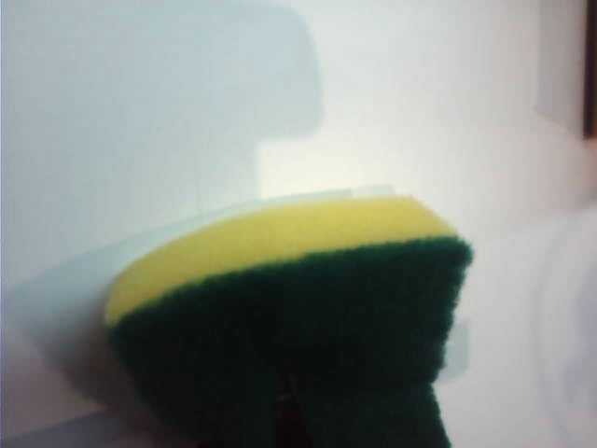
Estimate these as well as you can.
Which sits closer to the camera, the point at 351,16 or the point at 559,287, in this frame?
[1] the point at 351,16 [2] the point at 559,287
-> 1
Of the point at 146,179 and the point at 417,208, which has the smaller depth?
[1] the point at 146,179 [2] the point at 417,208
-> 1
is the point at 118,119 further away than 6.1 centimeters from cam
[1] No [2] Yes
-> 2
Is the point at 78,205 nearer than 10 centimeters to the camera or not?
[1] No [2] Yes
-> 2
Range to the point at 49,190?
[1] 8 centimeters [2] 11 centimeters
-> 1
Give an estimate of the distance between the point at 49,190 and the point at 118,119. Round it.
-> 2 centimeters
